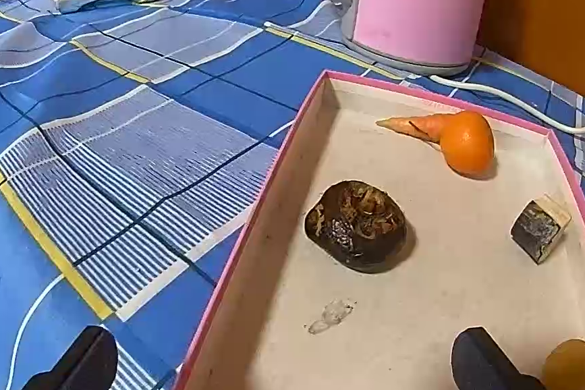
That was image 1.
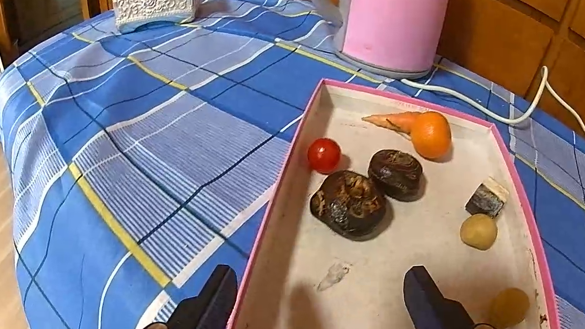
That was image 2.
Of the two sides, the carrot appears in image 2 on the right.
